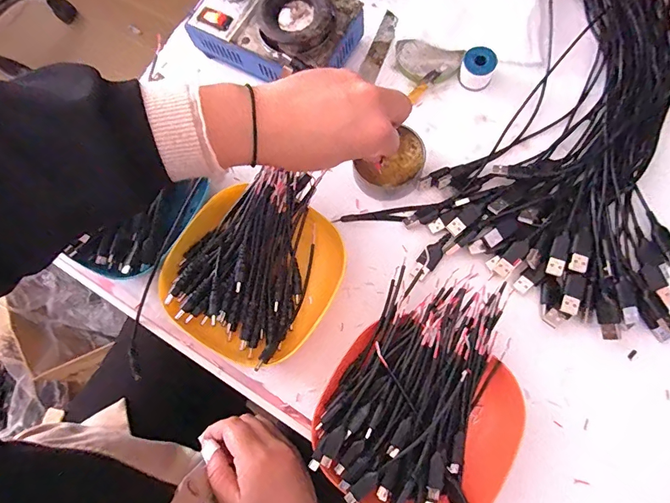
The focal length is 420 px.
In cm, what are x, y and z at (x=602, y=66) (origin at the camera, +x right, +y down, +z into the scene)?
(24.6, -17.0, 39.3)

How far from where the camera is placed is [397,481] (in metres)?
0.295

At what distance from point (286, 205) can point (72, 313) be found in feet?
1.690

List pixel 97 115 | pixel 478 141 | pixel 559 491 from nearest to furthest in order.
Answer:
1. pixel 97 115
2. pixel 559 491
3. pixel 478 141

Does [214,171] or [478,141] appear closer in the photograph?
[214,171]

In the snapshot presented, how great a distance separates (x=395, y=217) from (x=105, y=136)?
234 millimetres

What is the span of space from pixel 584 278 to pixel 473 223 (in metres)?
0.095

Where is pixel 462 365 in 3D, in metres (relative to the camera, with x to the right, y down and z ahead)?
(0.092, 0.082, 0.303)

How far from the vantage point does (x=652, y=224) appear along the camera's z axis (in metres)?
0.350

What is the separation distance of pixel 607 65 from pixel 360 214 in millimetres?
265

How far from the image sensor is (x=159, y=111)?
252mm

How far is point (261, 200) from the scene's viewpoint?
1.139ft

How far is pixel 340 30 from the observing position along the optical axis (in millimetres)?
388

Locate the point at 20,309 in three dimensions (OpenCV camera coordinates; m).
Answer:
(-0.505, 0.094, 0.674)

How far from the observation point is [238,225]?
35.1 cm

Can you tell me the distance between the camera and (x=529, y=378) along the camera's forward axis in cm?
34.0

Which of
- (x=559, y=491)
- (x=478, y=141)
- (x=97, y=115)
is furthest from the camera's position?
(x=478, y=141)

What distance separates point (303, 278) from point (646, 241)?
28.5 centimetres

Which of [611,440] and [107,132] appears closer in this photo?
[107,132]

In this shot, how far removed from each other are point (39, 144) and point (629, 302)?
0.410 meters

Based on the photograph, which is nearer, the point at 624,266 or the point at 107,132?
the point at 107,132

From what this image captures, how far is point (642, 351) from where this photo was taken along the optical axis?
331 millimetres

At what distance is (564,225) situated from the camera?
34.4 centimetres
